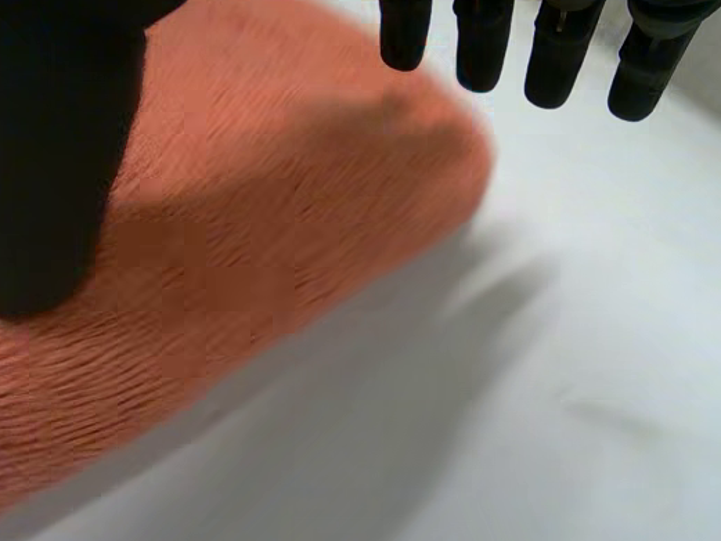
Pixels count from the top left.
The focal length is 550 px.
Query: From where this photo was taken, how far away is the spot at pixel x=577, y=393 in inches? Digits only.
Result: 7.6
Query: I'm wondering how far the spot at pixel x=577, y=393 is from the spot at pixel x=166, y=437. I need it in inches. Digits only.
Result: 5.4
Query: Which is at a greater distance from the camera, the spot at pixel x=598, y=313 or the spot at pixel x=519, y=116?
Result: spot at pixel x=519, y=116
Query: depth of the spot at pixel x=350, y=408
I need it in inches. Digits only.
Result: 6.3
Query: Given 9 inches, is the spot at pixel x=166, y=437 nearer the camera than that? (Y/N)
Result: Y
